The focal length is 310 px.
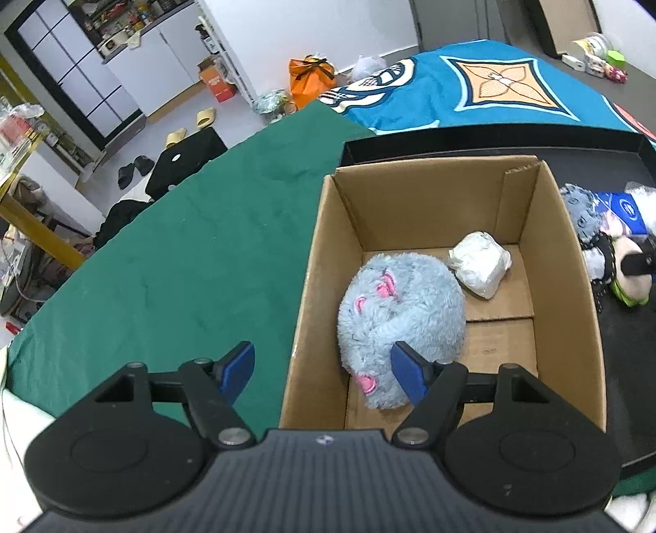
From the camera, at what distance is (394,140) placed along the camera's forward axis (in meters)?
0.315

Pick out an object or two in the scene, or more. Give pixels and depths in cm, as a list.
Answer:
- cardboard box [312, 262]: 16.9 cm
- green cloth [185, 246]: 38.0 cm
- blue-grey plush [402, 316]: 16.0 cm

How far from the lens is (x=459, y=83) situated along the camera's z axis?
1.189 ft

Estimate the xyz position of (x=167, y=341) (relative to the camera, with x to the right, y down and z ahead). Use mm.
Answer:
(-178, 77, 312)

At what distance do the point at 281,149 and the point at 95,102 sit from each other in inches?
114.59

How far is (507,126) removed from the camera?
0.260 meters

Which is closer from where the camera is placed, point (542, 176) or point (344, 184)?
point (542, 176)

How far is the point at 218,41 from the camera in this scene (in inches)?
42.18

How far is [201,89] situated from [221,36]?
1157mm

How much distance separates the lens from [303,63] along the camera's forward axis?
1025 mm

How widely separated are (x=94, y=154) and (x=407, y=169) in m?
3.213

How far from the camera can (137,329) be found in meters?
0.339

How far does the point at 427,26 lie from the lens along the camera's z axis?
1064 millimetres

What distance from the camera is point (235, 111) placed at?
4.912ft

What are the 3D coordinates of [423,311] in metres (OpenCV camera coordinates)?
(0.054, 0.020, 0.157)

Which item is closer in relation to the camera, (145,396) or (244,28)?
(145,396)

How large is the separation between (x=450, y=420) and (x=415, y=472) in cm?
2.4

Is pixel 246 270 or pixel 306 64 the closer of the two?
pixel 246 270
